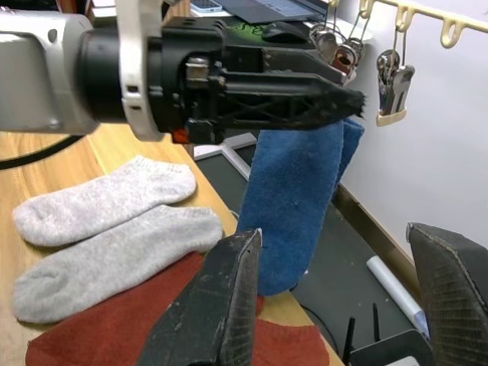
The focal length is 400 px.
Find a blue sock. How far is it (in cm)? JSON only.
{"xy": [298, 167], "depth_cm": 28.3}
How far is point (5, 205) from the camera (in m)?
0.378
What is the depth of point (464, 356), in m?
0.072
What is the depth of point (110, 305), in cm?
30.8
